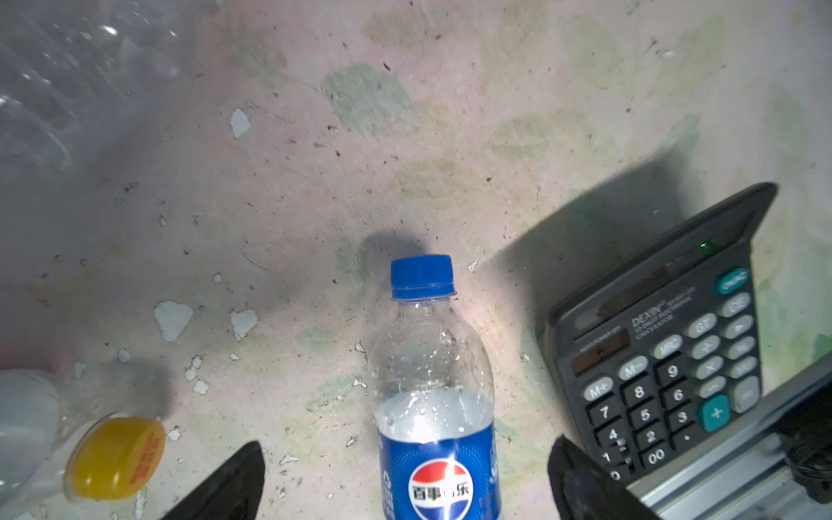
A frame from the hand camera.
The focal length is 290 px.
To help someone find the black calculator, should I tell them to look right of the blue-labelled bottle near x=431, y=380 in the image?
yes
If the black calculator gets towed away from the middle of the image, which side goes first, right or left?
right
